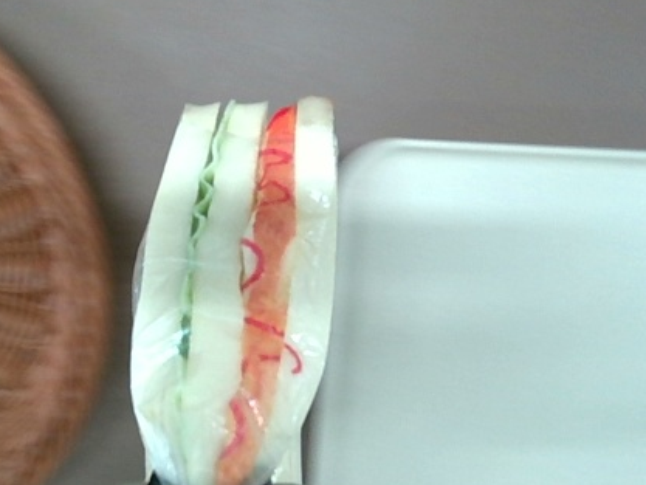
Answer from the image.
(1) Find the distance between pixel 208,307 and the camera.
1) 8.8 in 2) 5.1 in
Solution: 2) 5.1 in
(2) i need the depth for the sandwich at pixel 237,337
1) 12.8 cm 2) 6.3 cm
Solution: 1) 12.8 cm
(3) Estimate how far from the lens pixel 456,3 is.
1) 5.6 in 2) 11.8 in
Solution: 2) 11.8 in
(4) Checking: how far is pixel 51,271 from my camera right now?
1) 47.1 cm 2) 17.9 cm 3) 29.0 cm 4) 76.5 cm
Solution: 3) 29.0 cm
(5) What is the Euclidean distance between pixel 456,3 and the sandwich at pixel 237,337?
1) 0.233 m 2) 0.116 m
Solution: 1) 0.233 m
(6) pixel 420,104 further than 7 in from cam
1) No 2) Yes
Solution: 2) Yes
